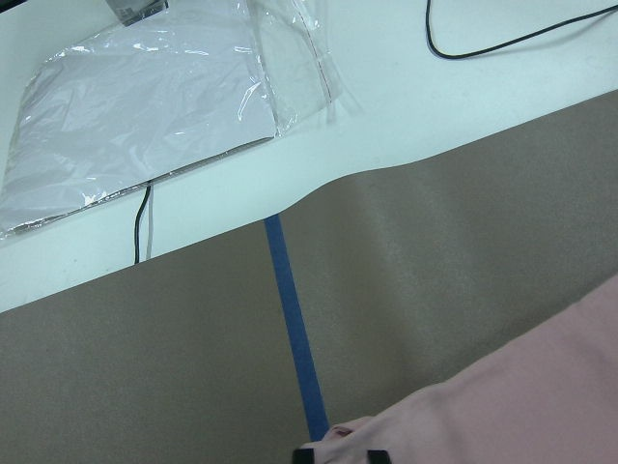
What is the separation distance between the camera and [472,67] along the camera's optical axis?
43.4 cm

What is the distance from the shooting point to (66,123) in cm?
56.1

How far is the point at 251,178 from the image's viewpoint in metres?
0.443

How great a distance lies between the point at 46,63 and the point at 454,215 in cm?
65.1

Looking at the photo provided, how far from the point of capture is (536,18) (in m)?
0.442

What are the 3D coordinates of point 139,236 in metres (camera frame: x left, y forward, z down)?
(0.169, 0.448, 0.002)

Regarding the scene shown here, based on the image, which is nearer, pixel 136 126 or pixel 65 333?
pixel 65 333

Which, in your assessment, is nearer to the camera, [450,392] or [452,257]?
[450,392]

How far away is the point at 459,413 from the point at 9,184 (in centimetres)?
56.1

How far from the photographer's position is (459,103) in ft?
1.367

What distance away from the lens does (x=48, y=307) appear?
29.5 cm

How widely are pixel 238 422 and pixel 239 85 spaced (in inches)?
15.36

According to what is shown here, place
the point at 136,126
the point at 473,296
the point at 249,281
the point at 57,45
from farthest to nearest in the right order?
the point at 57,45 > the point at 136,126 > the point at 249,281 > the point at 473,296

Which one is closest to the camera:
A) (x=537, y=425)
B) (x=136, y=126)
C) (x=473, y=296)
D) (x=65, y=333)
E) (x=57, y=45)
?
(x=537, y=425)

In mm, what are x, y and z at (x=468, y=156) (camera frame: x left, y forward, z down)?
(-92, 260, -45)

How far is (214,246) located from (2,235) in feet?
1.181

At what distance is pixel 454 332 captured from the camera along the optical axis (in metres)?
0.215

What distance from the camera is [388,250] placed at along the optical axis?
0.245 meters

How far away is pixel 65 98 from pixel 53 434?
478 millimetres

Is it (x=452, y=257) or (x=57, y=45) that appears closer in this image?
(x=452, y=257)

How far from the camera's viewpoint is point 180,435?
0.229 meters

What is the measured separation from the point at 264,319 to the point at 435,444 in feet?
0.344

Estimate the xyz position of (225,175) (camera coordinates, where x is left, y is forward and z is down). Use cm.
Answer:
(8.5, 45.5, -6.0)
